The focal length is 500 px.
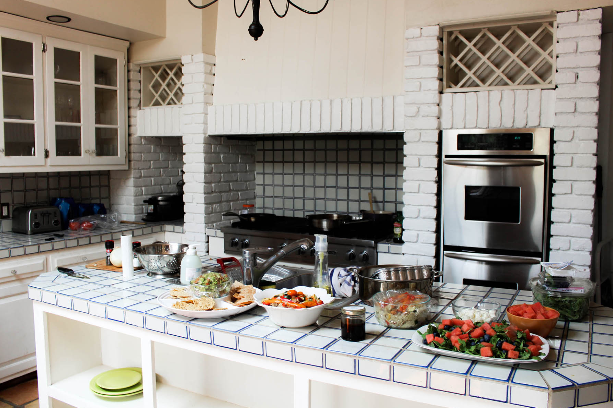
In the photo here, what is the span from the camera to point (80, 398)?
7.04 ft

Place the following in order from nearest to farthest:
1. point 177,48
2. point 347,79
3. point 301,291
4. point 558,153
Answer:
point 301,291 < point 558,153 < point 347,79 < point 177,48

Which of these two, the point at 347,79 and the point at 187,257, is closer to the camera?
the point at 187,257

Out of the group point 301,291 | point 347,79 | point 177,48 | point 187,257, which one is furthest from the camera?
point 177,48

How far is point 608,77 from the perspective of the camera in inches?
123

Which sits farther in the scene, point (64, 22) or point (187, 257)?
point (64, 22)

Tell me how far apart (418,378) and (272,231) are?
7.59 ft

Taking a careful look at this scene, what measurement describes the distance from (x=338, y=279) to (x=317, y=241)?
0.23 meters

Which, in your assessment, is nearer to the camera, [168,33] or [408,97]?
[408,97]

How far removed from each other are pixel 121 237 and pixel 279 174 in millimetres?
2106

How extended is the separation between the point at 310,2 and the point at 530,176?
6.28ft

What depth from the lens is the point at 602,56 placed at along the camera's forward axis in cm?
314

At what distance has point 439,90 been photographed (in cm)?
304

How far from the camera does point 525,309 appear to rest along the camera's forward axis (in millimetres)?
1642

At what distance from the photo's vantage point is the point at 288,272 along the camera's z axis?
2459mm

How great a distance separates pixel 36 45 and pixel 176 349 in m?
2.64

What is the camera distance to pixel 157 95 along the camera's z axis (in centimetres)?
426

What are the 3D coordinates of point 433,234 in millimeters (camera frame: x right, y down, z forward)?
(794, 192, 3102)

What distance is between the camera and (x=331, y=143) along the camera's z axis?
13.4 feet

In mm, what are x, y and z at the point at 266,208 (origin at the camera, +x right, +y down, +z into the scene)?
(-359, 45, 4441)

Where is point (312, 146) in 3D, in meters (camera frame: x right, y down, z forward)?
(0.05, -0.48, 4.16)

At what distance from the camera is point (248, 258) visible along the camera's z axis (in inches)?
83.7

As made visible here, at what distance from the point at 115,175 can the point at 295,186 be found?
164cm
